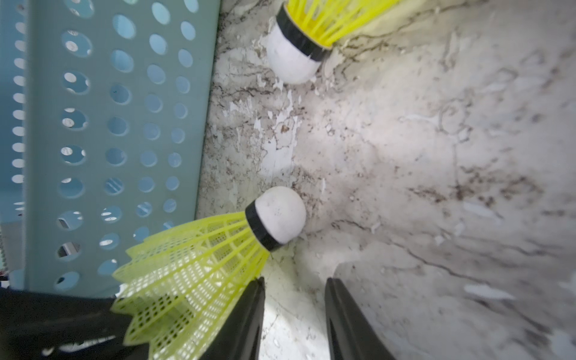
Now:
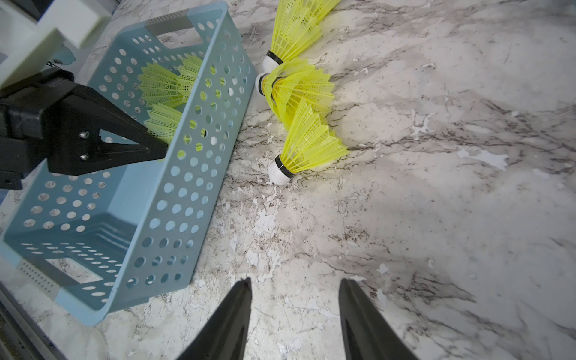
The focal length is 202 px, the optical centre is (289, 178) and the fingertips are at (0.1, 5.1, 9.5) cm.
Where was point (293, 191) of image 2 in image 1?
[325, 95]
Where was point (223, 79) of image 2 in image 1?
out of view
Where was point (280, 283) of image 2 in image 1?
[308, 269]
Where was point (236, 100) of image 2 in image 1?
out of view
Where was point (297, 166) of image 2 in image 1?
[334, 30]
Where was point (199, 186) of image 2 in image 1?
[156, 113]
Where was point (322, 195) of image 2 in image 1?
[396, 92]
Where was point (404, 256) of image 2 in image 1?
out of view
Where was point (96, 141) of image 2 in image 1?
out of view
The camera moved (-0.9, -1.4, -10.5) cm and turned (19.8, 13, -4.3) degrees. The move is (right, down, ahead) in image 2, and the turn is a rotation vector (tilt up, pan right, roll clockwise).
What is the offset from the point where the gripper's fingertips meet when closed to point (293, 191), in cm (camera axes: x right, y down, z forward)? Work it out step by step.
Match in image 1: (325, 95)
Lens distortion: small, but non-square pixels can throw off triangulation
Estimated depth ≈ 21.4 cm
Right of the camera = (x - centre x) · depth / focal length = (293 - 289) · 21.4 / 202 = 0.4 cm
Down from the camera = (y - centre y) · depth / focal length = (191 - 178) · 21.4 / 202 = 1.4 cm
From the fingertips = (right, down, depth) - fingertips = (0.4, 1.4, 21.4) - (0.1, 5.1, 9.5) = (0.3, -3.7, 11.9) cm
Between the fingers? no
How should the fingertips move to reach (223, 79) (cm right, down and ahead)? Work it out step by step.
Match in image 1: out of view, so can't triangulate
Estimated depth ≈ 21.5 cm
Right of the camera ≈ -7.1 cm
Down from the camera ≈ -9.9 cm
From the fingertips = (right, down, depth) - fingertips = (-7.1, -9.9, 21.5) - (0.1, 5.1, 9.5) = (-7.2, -15.0, 12.0) cm
Between the fingers? no
